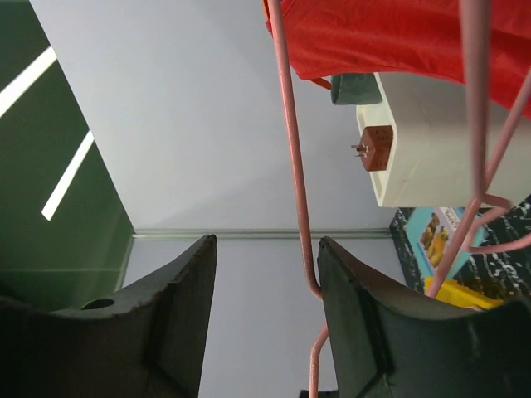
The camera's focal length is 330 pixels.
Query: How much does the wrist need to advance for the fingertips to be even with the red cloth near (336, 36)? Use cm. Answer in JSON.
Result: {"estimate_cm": 25.6}
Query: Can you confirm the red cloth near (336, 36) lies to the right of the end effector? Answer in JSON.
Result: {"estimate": true}
